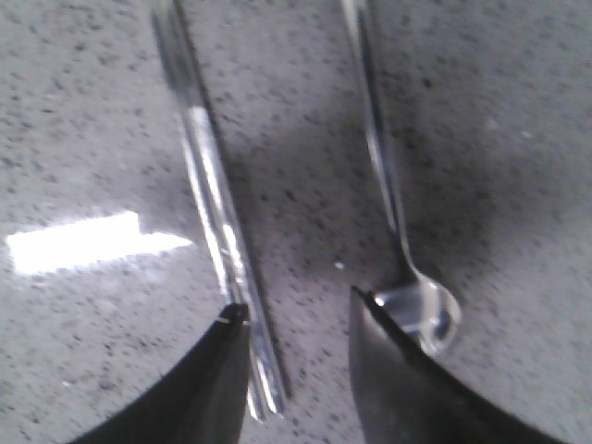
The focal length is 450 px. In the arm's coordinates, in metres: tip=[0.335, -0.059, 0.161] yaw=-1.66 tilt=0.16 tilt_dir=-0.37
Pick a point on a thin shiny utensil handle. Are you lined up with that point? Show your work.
Thin shiny utensil handle: at (208, 179)
Spot straight below the gripper: (296, 270)
Offset right in the image: about -0.029 m
Offset up in the image: about 0.035 m
Image right, in the arm's axes = (cos(yaw), sin(yaw)) = (cos(-1.66), sin(-1.66)) = (-0.089, -0.996)
Image up, in the arm's axes = (-sin(yaw), cos(yaw)) = (0.996, -0.089)
Move = offset right * image right + offset up * image up = -0.029 * (-0.089, -0.996) + 0.035 * (0.996, -0.089) = (0.037, 0.026) m
Target = tip + move = (0.335, -0.059) + (0.037, 0.026) = (0.372, -0.033) m
Length of the move = sqrt(0.037^2 + 0.026^2) = 0.045 m
Lined up (within 0.02 m)? 0.045 >= 0.02, so no
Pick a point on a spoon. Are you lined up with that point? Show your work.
Spoon: at (420, 304)
Spot straight below the gripper: (296, 270)
Offset right in the image: about 0.044 m
Offset up in the image: about -0.013 m
Image right, in the arm's axes = (cos(yaw), sin(yaw)) = (cos(-1.66), sin(-1.66)) = (-0.089, -0.996)
Image up, in the arm's axes = (-sin(yaw), cos(yaw)) = (0.996, -0.089)
Move = offset right * image right + offset up * image up = 0.044 * (-0.089, -0.996) + (-0.013) * (0.996, -0.089) = (-0.017, -0.043) m
Target = tip + move = (0.335, -0.059) + (-0.017, -0.043) = (0.318, -0.102) m
Length of the move = sqrt((-0.017)^2 + (-0.043)^2) = 0.046 m
Lined up (within 0.02 m)? 0.046 >= 0.02, so no
